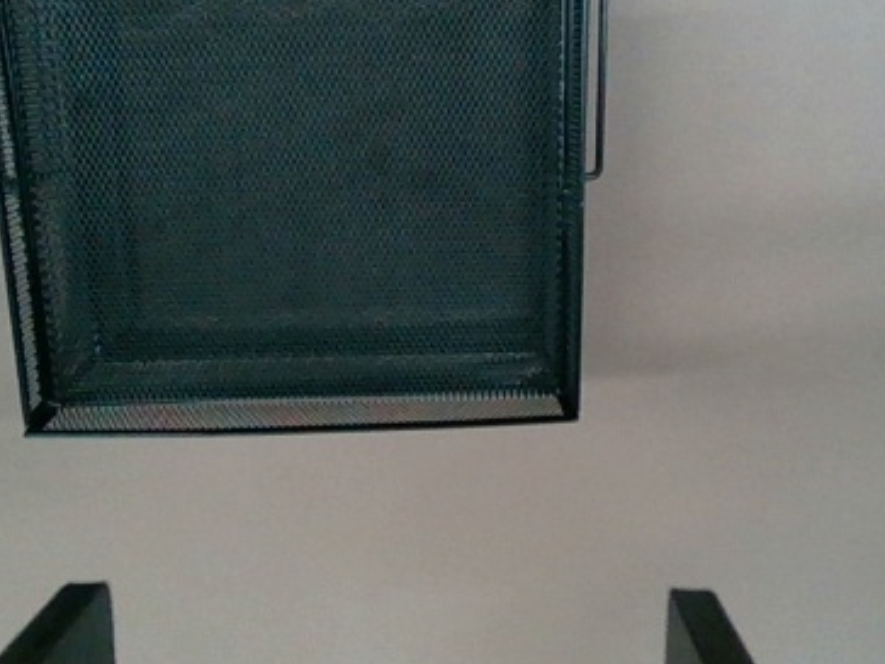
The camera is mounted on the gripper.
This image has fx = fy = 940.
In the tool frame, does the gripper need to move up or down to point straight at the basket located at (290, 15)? Shift up.
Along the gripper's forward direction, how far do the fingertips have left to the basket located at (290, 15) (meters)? Roughly 0.311 m ahead of the tips.
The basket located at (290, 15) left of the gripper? Yes
